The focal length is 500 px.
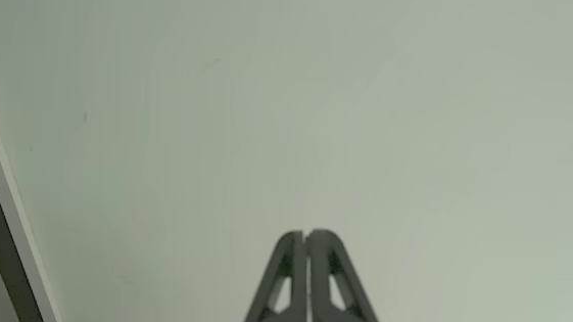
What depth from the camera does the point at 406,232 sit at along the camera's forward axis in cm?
73.8

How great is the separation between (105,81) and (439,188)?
0.48 m

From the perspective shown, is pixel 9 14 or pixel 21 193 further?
pixel 21 193

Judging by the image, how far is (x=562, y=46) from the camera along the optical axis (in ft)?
1.99

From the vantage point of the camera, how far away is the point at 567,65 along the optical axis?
2.020 feet

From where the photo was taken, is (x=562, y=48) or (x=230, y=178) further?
(x=230, y=178)

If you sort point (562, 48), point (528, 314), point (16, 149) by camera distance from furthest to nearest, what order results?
1. point (528, 314)
2. point (16, 149)
3. point (562, 48)

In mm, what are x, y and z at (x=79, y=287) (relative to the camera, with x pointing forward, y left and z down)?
(822, 347, 213)

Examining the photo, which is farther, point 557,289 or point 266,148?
point 557,289

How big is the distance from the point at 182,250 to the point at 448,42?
487 millimetres

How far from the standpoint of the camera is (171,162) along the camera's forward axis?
0.70 m

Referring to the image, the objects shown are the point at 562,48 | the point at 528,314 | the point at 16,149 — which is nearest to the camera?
the point at 562,48

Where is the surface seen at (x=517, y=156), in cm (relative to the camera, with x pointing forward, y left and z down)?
(67.4, -31.6, -0.6)

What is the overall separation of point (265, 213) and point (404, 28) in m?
0.32

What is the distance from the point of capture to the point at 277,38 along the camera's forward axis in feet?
2.04

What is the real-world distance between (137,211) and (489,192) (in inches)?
20.33

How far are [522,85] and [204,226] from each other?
1.578ft

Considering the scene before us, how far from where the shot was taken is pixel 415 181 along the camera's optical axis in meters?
0.70

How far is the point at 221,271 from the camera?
0.79m

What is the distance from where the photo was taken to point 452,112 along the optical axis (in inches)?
25.66

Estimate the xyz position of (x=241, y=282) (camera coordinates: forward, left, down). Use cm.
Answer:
(79.5, 7.2, 19.8)

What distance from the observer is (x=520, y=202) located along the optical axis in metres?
0.70

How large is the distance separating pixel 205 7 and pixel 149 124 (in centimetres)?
17.4
